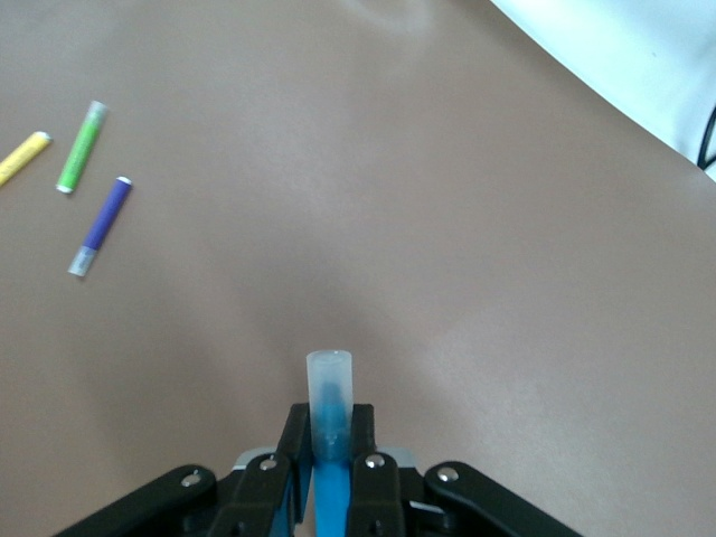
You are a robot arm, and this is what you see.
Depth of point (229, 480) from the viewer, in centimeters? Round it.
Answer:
Depth: 12 cm.
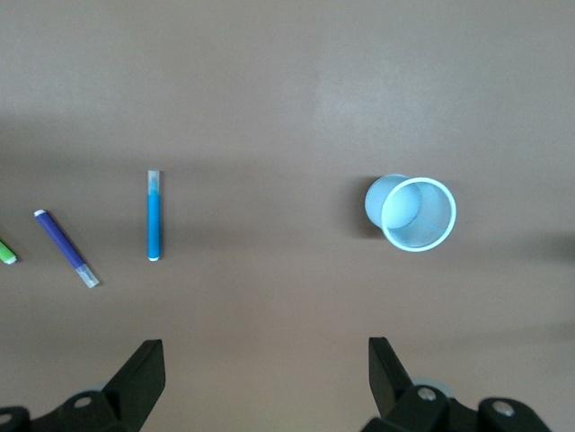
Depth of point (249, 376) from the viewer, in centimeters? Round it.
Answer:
Depth: 57 cm.
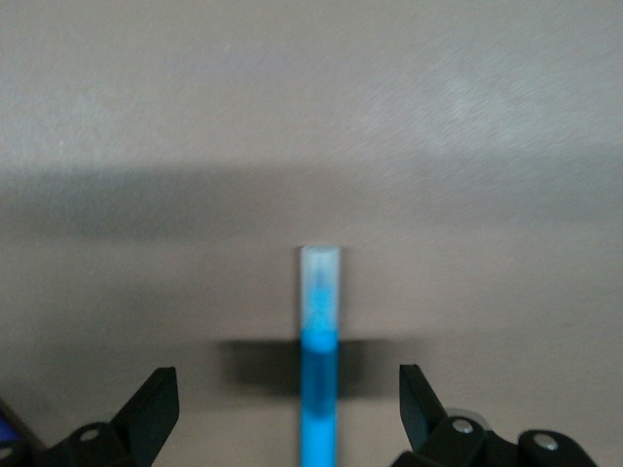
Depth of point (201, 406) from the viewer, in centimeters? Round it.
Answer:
Depth: 17 cm.
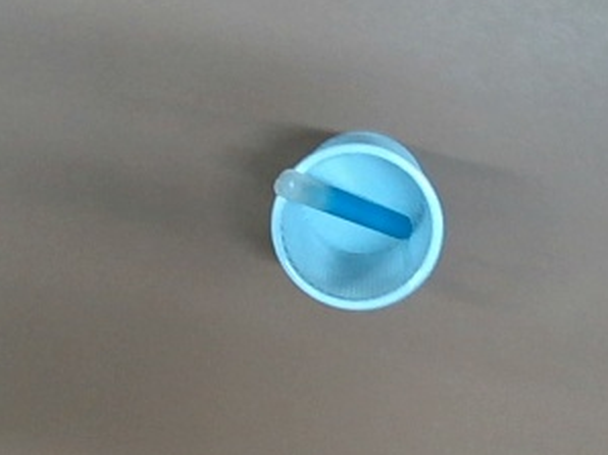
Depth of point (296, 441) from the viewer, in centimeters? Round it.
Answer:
Depth: 56 cm.
